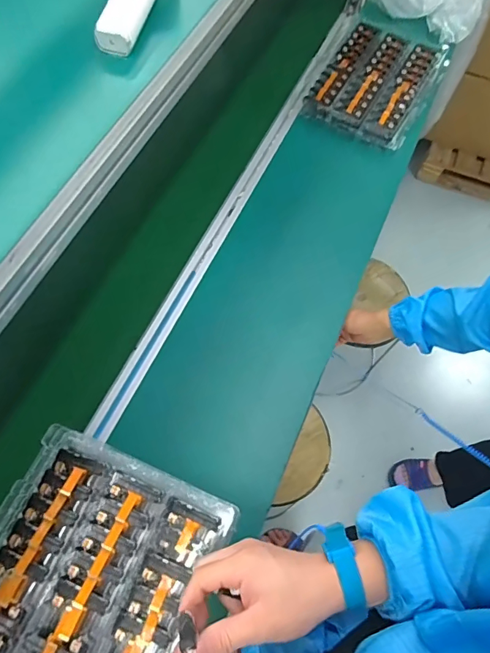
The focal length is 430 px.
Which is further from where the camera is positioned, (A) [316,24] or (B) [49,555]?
(A) [316,24]

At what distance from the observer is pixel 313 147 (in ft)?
3.427

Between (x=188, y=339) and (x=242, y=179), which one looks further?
(x=242, y=179)

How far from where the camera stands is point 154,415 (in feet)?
2.573

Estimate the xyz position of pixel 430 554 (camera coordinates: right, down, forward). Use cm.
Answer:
(16.4, 20.2, 37.8)

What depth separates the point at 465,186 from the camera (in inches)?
79.96

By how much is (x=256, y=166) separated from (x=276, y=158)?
5.3 cm

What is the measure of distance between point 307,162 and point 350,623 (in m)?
0.928

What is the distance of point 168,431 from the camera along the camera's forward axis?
2.566 feet

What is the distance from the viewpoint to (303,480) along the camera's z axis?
1026 mm

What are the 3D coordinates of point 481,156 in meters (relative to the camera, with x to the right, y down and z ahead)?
(1.097, -0.788, 1.975)

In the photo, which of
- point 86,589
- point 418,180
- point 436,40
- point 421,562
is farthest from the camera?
point 418,180

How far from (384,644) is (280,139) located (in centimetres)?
99.5

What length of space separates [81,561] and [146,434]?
0.856ft

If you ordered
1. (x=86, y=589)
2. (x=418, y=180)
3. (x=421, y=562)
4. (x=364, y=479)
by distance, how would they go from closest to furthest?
(x=421, y=562)
(x=86, y=589)
(x=364, y=479)
(x=418, y=180)

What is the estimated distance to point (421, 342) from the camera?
808mm

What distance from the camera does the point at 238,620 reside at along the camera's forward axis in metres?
0.370

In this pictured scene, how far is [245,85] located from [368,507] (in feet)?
3.598

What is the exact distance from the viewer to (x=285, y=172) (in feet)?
3.219

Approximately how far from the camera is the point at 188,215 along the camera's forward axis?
86.4 cm

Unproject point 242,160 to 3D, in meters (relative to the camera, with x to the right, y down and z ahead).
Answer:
(-0.007, -0.408, 1.045)

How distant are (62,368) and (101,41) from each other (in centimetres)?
54.7

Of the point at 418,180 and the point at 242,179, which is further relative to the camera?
the point at 418,180
